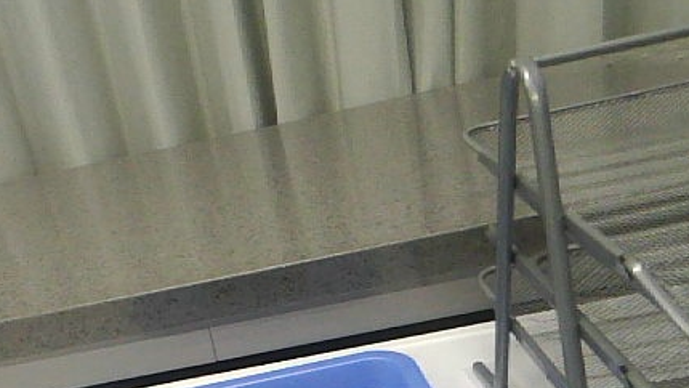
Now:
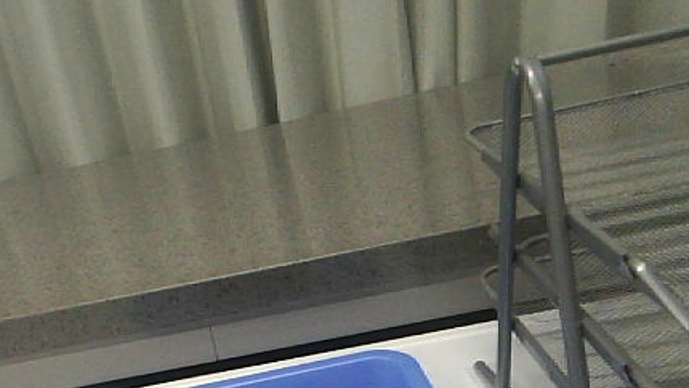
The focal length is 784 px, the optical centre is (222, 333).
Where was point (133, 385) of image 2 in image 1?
[134, 386]
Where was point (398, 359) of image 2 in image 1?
[397, 360]
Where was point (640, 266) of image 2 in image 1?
[636, 267]
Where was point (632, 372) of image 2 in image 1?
[628, 373]
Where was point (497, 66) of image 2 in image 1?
[495, 67]
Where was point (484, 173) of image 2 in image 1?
[482, 174]
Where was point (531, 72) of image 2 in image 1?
[527, 74]
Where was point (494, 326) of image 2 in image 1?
[492, 326]
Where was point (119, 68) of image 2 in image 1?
[118, 69]
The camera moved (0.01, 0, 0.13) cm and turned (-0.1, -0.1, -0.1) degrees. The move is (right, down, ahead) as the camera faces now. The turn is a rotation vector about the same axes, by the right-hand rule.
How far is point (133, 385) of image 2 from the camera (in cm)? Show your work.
In image 1: (134, 386)
Lens distortion: small
Without the rotation = (134, 386) rotated by (0.1, 0.1, 0.1) degrees = (135, 384)
Disparity in x = 135 - 133 = 2 px, too small to triangulate
Depth by eye ~ 76.3 cm
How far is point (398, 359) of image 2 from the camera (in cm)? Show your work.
In image 1: (397, 360)
Lens distortion: small
Without the rotation = (397, 360) rotated by (0.1, 0.1, 0.1) degrees = (398, 359)
Disparity in x = 398 - 398 = 0 px, too small to triangulate
Depth by eye ~ 63.4 cm
